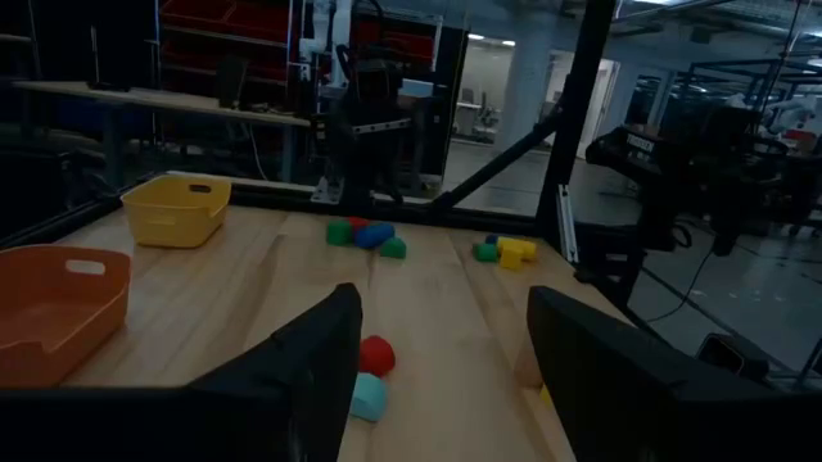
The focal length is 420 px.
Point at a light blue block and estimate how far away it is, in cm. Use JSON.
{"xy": [369, 386], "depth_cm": 32.3}
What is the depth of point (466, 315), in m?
0.480
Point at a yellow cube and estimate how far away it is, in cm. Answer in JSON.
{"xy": [511, 252], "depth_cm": 64.8}
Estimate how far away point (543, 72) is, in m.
3.652
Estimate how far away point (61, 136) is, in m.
3.143
